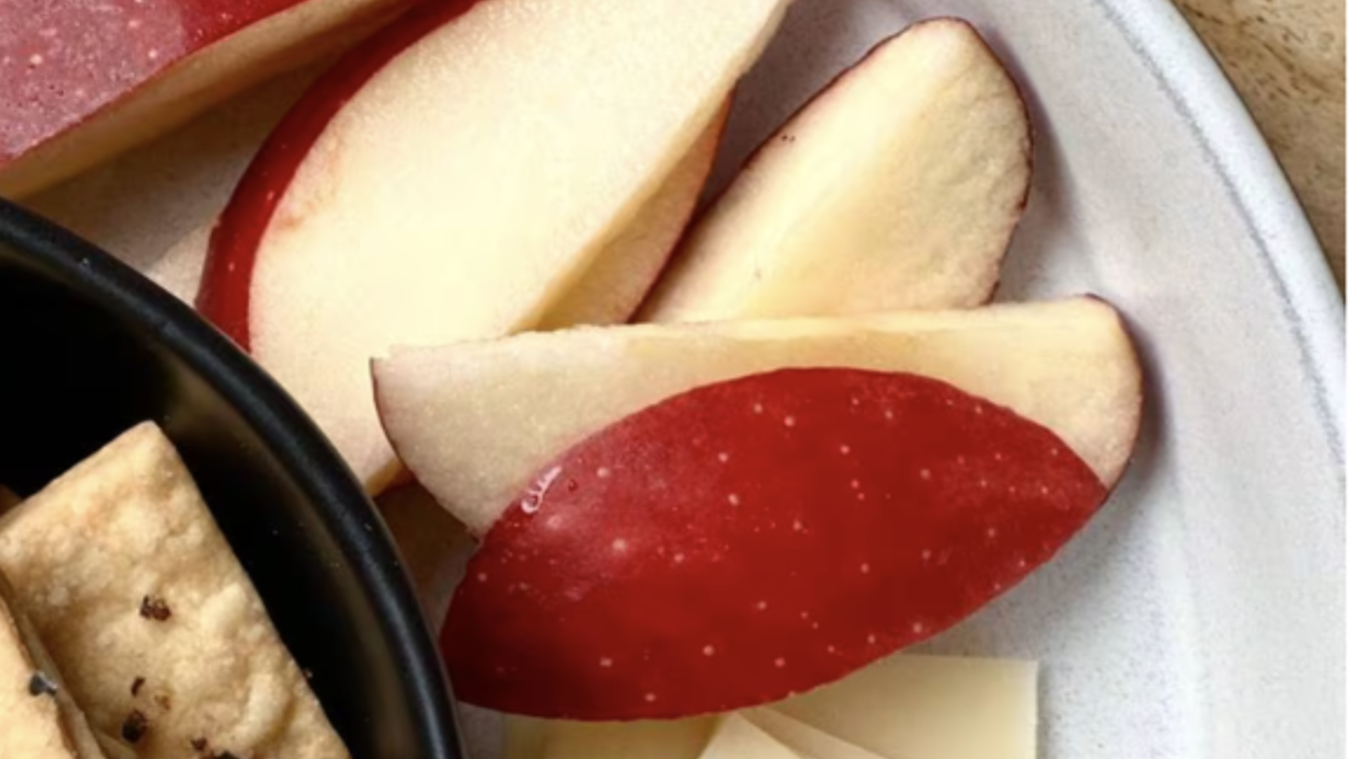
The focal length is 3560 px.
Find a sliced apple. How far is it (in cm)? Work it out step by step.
Location: (651, 363)
Edges: (383, 414), (1135, 348)
Size in pixels = sqrt((1135 - 383)**2 + (414 - 348)**2) = 755 px
Physical size ~ 7.8 cm
Depth = focal length * physical size / size in pixels = 3560 * 7.8 / 755 = 36.8 cm
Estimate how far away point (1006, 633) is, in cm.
38.8
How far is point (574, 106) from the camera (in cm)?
37.3
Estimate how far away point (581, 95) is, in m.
0.373
